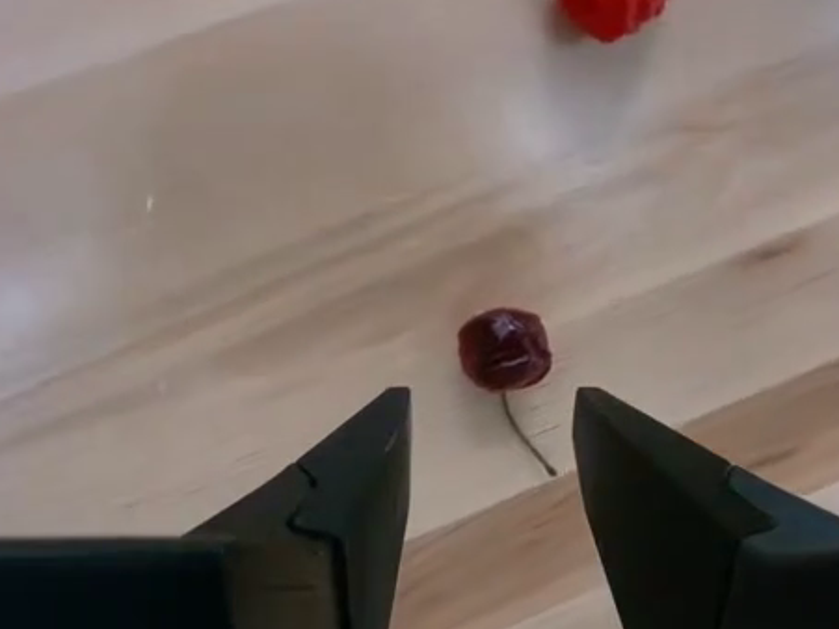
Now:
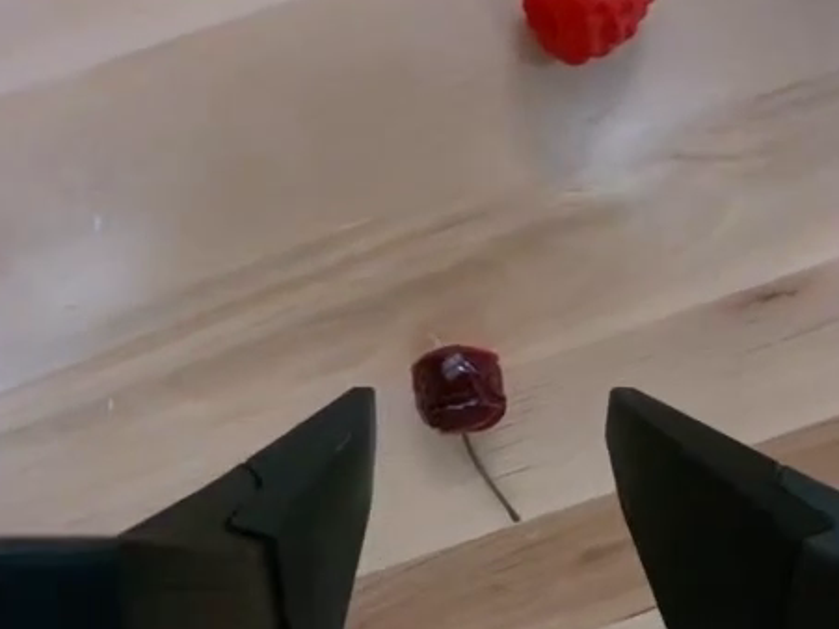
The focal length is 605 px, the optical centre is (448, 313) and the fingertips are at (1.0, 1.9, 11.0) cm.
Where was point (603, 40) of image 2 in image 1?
[636, 17]
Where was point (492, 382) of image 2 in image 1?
[538, 339]
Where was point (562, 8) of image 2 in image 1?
out of view
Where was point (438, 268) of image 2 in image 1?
[478, 237]
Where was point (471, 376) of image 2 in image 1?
[520, 334]
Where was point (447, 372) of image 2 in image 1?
[497, 331]
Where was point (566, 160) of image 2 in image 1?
[590, 134]
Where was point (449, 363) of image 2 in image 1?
[498, 323]
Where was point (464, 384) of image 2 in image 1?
[513, 342]
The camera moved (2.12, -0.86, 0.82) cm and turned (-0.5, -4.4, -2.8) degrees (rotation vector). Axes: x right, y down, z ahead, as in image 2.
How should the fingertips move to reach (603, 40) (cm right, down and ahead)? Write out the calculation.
In image 1: (636, 17)
Lens distortion: small
Corrected for the turn = (636, 17) rotated by (0.5, 4.4, 2.8) degrees = (704, 13)
Parallax in x = 704 − 603 = 101 px
Pixels from centre = 704 − 448 = 256 px
Depth = (focal length × move right − pixels from centre × move ahead) / parallax = (605 × 2.12 − 256 × 0.82) / 101 = (1282.6 − 209.92) / 101 = 1072.68 / 101 = 10.6 cm
Right of the camera = (x − centre x) × depth / focal length = (603 − 448) × 10.6 / 605 = 2.7 cm
Down from the camera = (y − centre y) × depth / focal length = (40 − 313) × 10.6 / 605 = -4.8 cm
From the fingertips = (right, down, depth) − fingertips = (2.7, -4.8, 10.6) − (1.0, 1.9, 11.0) = (1.7, -6.7, -0.4) cm
Between the fingers? no
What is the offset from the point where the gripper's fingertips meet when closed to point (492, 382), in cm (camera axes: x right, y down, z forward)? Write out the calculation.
In image 1: (538, 339)
Lens distortion: small
Corrected for the turn = (538, 339) rotated by (0.5, 4.4, 2.8) degrees = (585, 340)
Parallax in x = 585 − 492 = 93 px
Pixels from centre = 585 − 448 = 137 px
Depth = (focal length × move right − pixels from centre × move ahead) / parallax = (605 × 2.12 − 137 × 0.82) / 93 = (1282.6 − 112.34) / 93 = 1170.26 / 93 = 12.6 cm
Right of the camera = (x − centre x) × depth / focal length = (492 − 448) × 12.6 / 605 = 0.9 cm
Down from the camera = (y − centre y) × depth / focal length = (382 − 313) × 12.6 / 605 = 1.4 cm
From the fingertips = (right, down, depth) − fingertips = (0.9, 1.4, 12.6) − (1.0, 1.9, 11.0) = (-0.1, -0.5, 1.6) cm
Between the fingers? no
